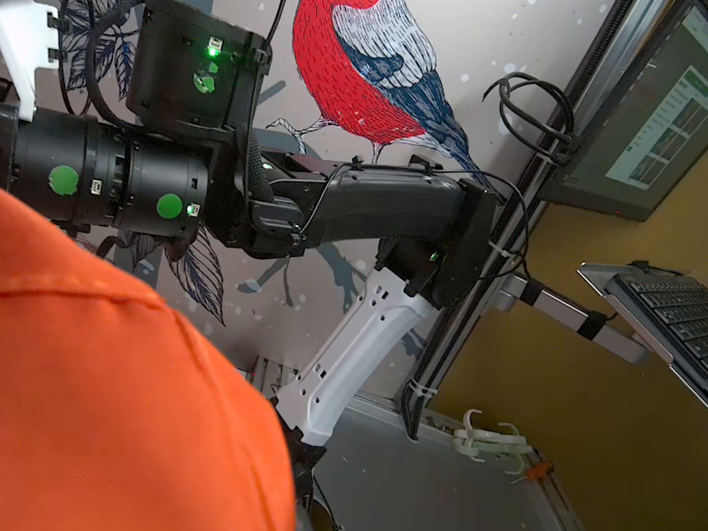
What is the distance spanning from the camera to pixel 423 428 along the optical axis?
0.889 metres

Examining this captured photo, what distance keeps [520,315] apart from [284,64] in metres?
0.562

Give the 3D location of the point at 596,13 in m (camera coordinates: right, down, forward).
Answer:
(0.306, -0.311, 0.687)

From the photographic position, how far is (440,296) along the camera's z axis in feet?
1.574

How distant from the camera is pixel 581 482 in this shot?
3.457ft

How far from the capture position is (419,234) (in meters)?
0.432

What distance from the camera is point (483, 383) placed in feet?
3.013

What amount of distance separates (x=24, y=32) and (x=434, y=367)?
77.6cm

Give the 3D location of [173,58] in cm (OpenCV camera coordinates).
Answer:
(-9.1, -9.8, 21.8)

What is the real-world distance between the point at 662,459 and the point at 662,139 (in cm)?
65.3

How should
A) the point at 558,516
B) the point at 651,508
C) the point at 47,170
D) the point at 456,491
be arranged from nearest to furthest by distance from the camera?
the point at 47,170 → the point at 456,491 → the point at 558,516 → the point at 651,508

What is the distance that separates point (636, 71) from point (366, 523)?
1.948ft

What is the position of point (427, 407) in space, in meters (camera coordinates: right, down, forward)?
(0.127, 0.251, 0.914)

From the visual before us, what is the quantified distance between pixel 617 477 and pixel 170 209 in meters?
1.108

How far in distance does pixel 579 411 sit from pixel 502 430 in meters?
0.149

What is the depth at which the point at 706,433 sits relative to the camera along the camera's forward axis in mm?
1034

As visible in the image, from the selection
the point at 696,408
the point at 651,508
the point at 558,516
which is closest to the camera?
the point at 558,516

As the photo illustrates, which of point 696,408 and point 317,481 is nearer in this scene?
point 317,481

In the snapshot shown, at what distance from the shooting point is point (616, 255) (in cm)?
87.8

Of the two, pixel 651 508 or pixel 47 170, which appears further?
pixel 651 508

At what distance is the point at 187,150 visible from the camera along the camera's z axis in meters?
0.253

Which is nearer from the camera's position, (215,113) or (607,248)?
(215,113)

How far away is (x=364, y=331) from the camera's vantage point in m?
0.495
